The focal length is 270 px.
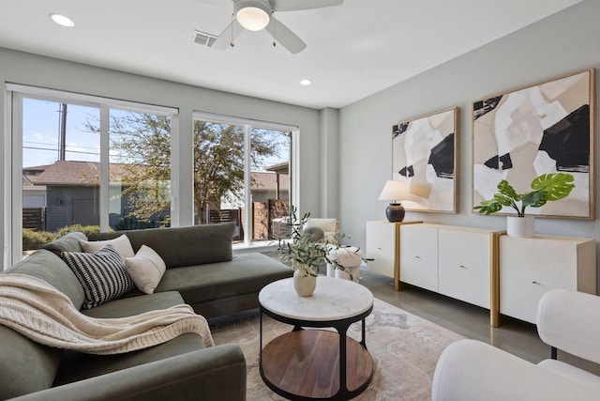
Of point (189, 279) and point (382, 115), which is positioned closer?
point (189, 279)

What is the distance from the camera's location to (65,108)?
3.16 m

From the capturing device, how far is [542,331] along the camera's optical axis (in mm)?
1224

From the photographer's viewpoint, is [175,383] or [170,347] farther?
[170,347]

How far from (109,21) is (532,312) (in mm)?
4228

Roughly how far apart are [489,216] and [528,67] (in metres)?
1.41

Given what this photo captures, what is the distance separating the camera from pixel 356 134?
442cm

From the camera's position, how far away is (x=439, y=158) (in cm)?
321

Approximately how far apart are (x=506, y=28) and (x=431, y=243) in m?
2.12

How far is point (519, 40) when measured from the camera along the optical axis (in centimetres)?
253

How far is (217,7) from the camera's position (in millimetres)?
2182

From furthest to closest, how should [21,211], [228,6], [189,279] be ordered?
1. [21,211]
2. [189,279]
3. [228,6]

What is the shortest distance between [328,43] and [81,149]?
10.0 feet

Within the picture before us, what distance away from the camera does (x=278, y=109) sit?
4.43 m

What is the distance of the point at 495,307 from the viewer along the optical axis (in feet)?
7.73

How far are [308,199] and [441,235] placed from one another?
2.34 metres

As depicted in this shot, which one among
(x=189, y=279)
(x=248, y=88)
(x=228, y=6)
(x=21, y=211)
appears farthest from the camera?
(x=248, y=88)

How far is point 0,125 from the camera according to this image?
279cm

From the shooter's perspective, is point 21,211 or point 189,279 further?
point 21,211

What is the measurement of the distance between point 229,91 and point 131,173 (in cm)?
173

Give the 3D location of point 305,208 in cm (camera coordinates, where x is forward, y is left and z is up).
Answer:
(468, -9, -14)

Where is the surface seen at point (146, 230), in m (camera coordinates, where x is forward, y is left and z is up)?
(2.73, 1.53, -0.30)

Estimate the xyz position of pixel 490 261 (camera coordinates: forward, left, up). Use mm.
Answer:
(2359, -1643, -525)
